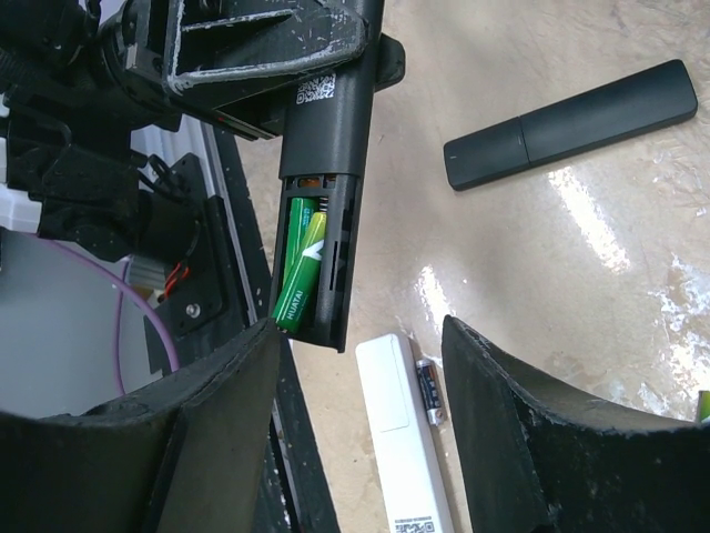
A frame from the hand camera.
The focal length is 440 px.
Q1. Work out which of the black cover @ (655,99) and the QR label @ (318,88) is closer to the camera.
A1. the QR label

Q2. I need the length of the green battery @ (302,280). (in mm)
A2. 40 millimetres

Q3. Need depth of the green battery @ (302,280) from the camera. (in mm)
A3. 152 millimetres

